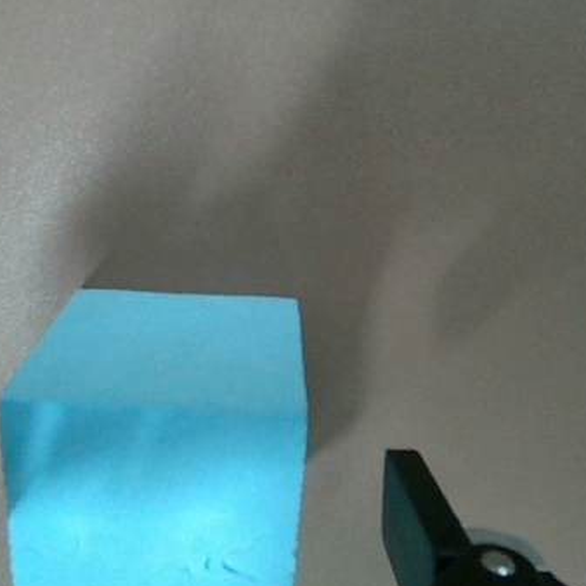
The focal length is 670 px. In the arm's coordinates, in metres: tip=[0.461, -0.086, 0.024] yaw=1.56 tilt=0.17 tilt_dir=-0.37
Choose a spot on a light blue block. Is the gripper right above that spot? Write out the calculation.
Light blue block: at (155, 474)
Where the gripper would land: (187, 483)
Offset right in the image ≈ -0.002 m
Offset up in the image ≈ 0.020 m
Image right, in the arm's axes = (cos(yaw), sin(yaw)) = (cos(1.56), sin(1.56)) = (0.011, 1.000)
Image up, in the arm's axes = (-sin(yaw), cos(yaw)) = (-1.000, 0.011)
Move = offset right × image right + offset up × image up = -0.002 × (0.011, 1.000) + 0.020 × (-1.000, 0.011) = (-0.020, -0.002) m
New position = tip + move = (0.461, -0.086) + (-0.020, -0.002) = (0.441, -0.088) m
Length of the move = √((-0.020)² + (-0.002)²) = 0.02010 m
Lined up (within 0.02 m)? 0.02010 ≥ 0.02, so no
